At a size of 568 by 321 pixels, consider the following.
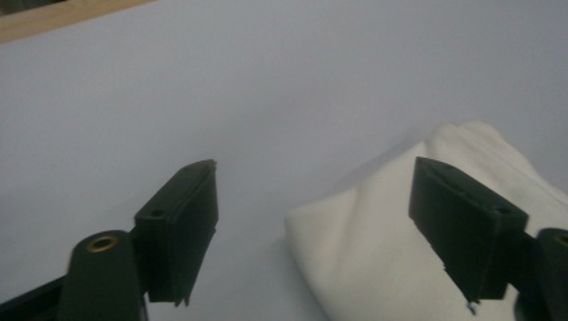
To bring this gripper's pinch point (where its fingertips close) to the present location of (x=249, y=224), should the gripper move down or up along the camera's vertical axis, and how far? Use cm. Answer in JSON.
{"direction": "down", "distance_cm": 2.8}

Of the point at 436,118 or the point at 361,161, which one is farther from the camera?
the point at 436,118

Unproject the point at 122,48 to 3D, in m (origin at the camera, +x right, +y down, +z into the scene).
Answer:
(-0.139, -0.096, 0.247)

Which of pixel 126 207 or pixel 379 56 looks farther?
pixel 379 56

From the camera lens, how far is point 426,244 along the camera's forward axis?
0.156m

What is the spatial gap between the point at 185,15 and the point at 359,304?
0.283m

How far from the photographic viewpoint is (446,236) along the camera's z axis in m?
0.082

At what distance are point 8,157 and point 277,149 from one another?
0.563 ft

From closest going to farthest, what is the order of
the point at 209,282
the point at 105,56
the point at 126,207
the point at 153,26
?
the point at 209,282
the point at 126,207
the point at 105,56
the point at 153,26

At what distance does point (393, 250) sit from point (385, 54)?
17.1 cm

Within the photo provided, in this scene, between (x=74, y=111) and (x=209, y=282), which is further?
(x=74, y=111)

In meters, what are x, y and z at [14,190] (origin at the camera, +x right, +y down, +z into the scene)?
(-0.160, 0.018, 0.171)

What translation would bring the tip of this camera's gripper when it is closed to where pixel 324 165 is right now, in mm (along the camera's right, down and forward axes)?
(16, -5, 70)

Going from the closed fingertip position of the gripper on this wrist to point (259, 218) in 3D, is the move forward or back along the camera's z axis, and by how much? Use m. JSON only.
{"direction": "forward", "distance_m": 0.050}

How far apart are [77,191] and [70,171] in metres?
0.017

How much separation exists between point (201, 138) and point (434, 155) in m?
0.144

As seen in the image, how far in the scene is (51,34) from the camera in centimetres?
25.7

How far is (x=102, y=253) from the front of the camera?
6.1 cm

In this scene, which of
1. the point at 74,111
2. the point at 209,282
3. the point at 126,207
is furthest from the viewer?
the point at 74,111

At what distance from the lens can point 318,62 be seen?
24.1cm

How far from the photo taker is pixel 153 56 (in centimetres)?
24.2

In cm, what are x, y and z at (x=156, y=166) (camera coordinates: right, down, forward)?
(-8.0, 0.4, 18.2)

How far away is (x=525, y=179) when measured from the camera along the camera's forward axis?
164 mm

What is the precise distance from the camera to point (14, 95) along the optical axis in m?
0.214

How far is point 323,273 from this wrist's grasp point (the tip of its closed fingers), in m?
0.061

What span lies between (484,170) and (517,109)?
0.094 m

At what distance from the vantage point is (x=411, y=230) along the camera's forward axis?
6.30 inches
